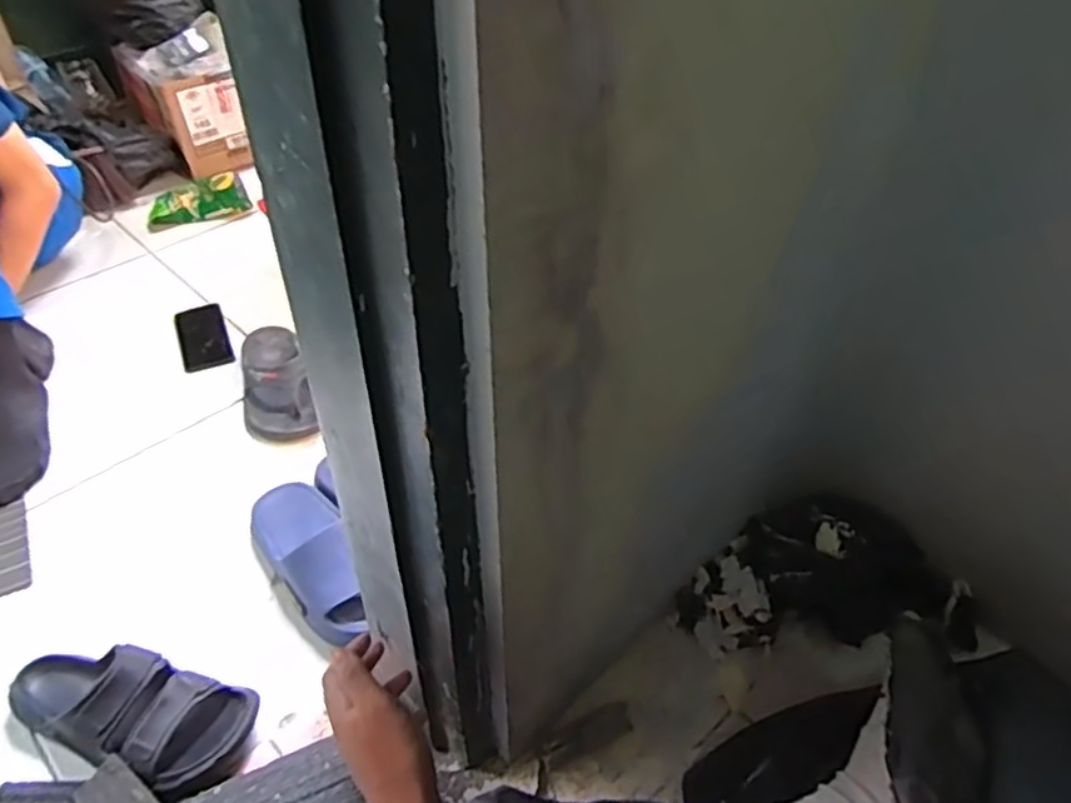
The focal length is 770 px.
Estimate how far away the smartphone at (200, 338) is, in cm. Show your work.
Edge pixels: (194, 307), (211, 368)
True size across the view ≈ 10.7 cm
Size in pixels = √((211 - 194)² + (368 - 307)²) = 63 px
Depth = focal length · true size / size in pixels = 770 · 10.7 / 63 = 130.8 cm
